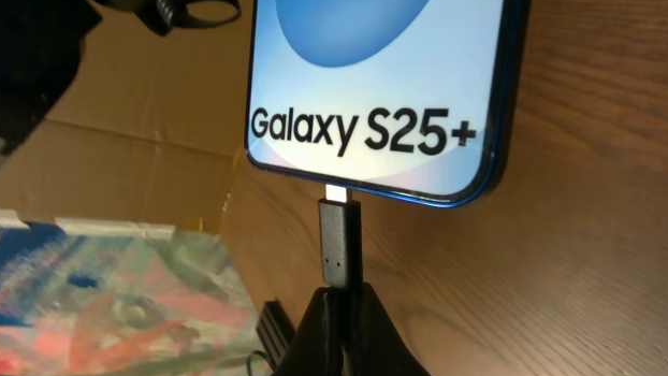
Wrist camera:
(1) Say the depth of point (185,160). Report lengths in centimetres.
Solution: Approx. 79.2 cm.
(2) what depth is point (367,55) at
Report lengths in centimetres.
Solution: Approx. 7.9 cm.
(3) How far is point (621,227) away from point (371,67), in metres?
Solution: Approx. 0.254 m.
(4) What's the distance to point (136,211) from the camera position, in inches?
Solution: Approx. 30.8 in.
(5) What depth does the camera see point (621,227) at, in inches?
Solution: Approx. 9.4 in.
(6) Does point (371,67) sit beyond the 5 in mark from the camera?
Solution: No.
